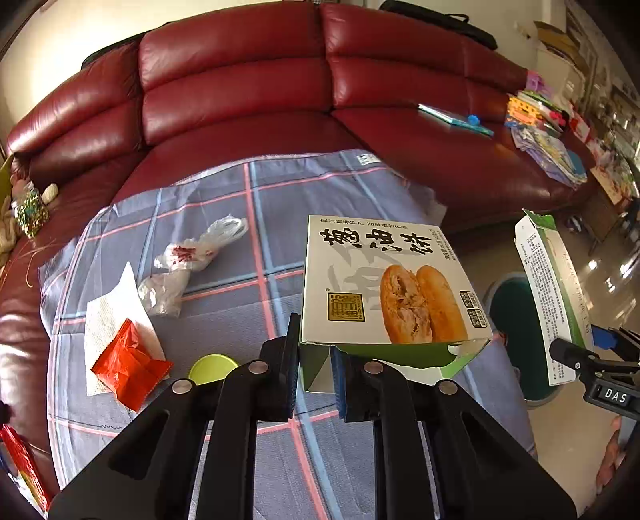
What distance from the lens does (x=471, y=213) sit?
1.684 ft

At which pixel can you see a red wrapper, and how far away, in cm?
[128, 356], 16.8 cm

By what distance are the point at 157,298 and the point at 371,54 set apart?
1.061 m

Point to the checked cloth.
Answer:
[223, 287]

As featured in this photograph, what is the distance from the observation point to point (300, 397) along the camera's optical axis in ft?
0.626

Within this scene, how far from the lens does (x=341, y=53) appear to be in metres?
0.695

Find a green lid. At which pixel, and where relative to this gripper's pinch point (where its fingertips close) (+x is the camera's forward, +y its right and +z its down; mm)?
[212,368], offset (65, -91, 64)

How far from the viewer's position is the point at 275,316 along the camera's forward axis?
239 millimetres

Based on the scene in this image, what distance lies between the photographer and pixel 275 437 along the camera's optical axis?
168 millimetres

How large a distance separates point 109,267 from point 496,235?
1013mm

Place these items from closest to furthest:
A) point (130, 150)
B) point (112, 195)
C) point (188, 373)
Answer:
point (188, 373), point (112, 195), point (130, 150)

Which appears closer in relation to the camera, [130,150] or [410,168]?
[410,168]

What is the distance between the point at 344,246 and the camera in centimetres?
13.4

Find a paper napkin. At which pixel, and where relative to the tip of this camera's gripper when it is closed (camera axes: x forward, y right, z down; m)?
[108,308], offset (0.104, -0.265, 0.028)

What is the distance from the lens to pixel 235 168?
39.1 cm

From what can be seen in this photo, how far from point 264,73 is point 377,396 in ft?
3.096

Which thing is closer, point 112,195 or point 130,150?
point 112,195

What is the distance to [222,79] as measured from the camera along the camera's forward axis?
647 mm

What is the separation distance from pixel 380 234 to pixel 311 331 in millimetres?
81

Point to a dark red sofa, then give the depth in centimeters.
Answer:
[248, 92], 68.3 centimeters

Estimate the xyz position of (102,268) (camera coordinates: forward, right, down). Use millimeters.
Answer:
(275, -322, 12)

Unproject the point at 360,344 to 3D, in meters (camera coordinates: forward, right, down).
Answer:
(0.089, 0.018, 0.032)

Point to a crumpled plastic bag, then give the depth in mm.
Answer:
(188, 260), 246 mm
